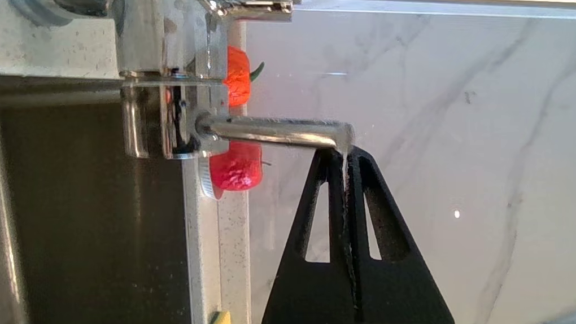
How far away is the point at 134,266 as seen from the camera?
1.522 ft

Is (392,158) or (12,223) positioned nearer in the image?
(12,223)

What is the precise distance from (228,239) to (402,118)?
34.1cm

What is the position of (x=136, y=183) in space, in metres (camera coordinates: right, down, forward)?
(-0.182, 0.027, 0.452)

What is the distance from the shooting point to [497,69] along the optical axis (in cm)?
57.8

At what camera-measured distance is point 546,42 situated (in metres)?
0.569

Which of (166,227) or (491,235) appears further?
(491,235)

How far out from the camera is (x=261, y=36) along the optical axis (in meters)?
0.576

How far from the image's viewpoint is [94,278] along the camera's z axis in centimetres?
46.2

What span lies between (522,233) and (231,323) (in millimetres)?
511

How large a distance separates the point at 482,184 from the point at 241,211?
0.401m

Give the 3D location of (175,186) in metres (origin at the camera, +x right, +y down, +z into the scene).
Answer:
(-0.137, 0.031, 0.455)

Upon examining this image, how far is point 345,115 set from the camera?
590mm

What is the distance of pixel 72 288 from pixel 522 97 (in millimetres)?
714

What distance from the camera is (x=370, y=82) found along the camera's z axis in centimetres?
58.6

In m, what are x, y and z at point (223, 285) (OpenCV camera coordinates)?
(-0.102, 0.198, 0.588)

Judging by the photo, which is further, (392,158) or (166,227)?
(392,158)

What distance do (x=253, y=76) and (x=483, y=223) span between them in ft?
1.489

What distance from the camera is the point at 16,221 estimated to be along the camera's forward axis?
441 millimetres

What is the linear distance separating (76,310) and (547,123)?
74.7cm

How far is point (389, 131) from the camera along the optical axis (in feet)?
1.947
